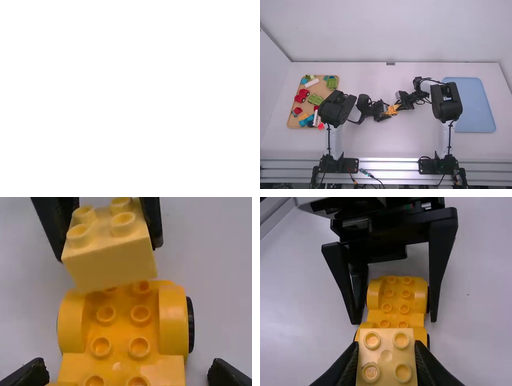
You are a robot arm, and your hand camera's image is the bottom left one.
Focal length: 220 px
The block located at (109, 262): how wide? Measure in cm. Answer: 3.2 cm.
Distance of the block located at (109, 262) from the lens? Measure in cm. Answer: 8.2 cm.
